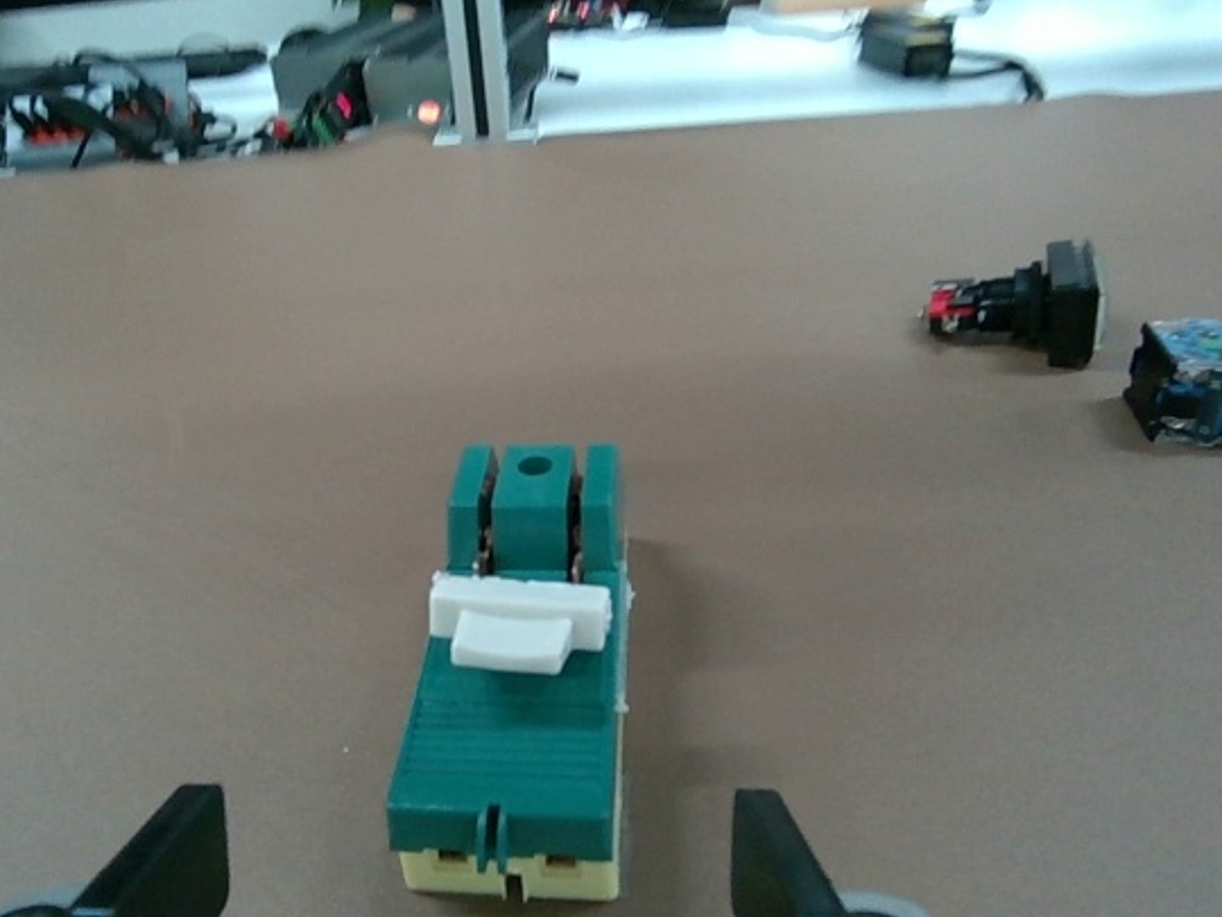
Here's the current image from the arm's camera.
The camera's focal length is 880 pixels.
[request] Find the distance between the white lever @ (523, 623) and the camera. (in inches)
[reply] Approx. 7.1 in
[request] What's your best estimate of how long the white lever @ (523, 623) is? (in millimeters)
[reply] Approx. 37 mm
